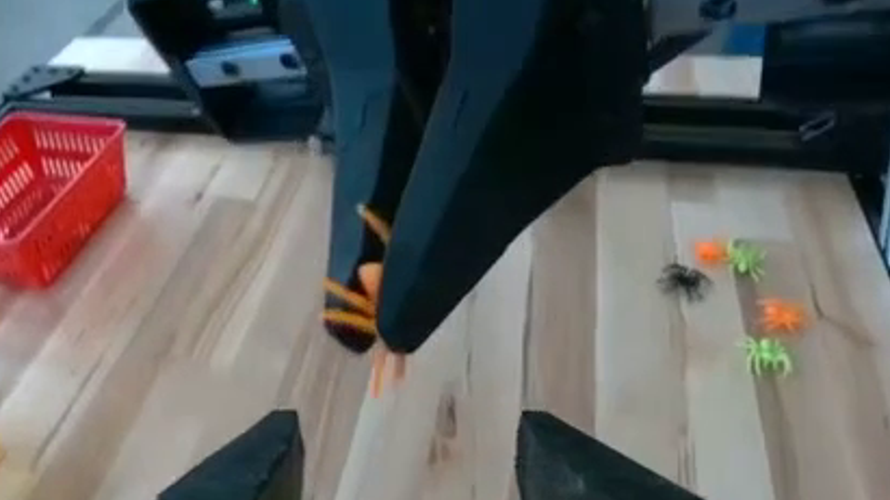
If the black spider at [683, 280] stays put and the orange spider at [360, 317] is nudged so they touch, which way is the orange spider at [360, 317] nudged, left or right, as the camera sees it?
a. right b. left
a
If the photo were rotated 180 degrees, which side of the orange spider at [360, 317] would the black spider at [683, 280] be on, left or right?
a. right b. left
b
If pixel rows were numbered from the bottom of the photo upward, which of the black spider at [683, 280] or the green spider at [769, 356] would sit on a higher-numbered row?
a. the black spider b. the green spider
a
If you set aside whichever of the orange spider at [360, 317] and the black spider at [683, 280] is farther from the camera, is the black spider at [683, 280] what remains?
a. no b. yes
a
